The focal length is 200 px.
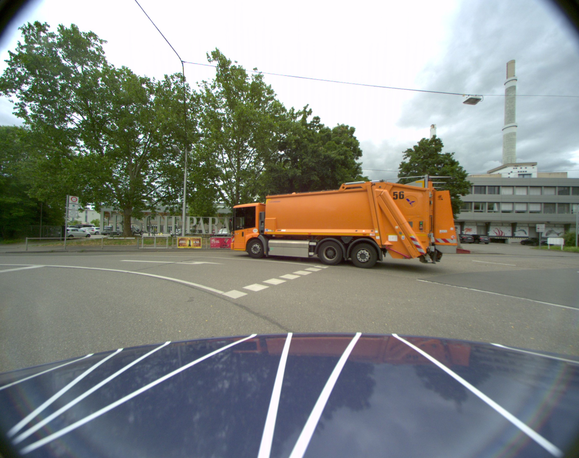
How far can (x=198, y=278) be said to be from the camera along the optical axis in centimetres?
666

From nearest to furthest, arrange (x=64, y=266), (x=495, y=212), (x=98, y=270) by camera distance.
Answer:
1. (x=98, y=270)
2. (x=64, y=266)
3. (x=495, y=212)

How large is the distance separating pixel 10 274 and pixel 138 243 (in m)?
12.5

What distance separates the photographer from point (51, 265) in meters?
8.80

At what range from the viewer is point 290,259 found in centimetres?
1080

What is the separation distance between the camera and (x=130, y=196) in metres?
22.5

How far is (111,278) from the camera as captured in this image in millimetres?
6517

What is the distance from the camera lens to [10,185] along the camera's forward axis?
23.4 metres

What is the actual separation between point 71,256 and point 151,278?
34.9 ft

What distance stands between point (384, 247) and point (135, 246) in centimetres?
2004

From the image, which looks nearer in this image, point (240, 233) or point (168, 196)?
point (240, 233)

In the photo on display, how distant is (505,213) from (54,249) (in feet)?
210

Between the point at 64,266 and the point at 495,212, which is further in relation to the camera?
the point at 495,212

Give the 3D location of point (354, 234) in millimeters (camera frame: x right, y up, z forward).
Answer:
(2585, -144, 8286)

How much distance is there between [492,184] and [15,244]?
231 ft

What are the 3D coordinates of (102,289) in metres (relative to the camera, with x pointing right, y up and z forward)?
(-5.02, -1.56, 5.42)

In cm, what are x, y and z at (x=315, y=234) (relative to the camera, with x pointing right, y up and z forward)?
(110, -15, 906)

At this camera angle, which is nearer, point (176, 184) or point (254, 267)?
point (254, 267)

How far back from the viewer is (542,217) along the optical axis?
3828cm

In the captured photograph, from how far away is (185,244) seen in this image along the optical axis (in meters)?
16.0

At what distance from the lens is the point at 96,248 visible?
17.3m

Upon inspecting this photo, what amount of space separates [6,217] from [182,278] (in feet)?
97.6

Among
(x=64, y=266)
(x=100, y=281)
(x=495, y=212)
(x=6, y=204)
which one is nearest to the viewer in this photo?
(x=100, y=281)
